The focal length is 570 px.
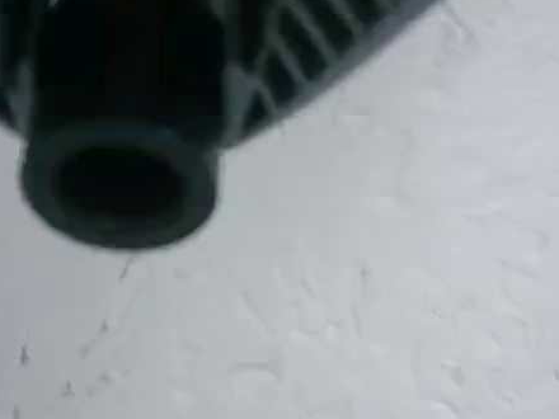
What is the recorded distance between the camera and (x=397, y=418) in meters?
0.220

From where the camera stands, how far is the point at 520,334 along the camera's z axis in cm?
22.0

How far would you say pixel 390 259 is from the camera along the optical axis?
0.235 metres

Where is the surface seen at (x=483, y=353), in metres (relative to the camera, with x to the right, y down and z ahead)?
(0.079, 0.056, 0.220)

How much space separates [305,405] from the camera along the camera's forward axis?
8.92 inches

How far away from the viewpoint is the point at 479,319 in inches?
8.80

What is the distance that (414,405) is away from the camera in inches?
8.65

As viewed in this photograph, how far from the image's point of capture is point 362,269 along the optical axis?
0.774ft

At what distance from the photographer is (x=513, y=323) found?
22.1 centimetres

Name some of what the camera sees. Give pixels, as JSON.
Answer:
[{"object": "black sleeve", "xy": [121, 174]}]

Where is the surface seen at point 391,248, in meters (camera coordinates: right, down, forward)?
(0.046, 0.016, 0.236)
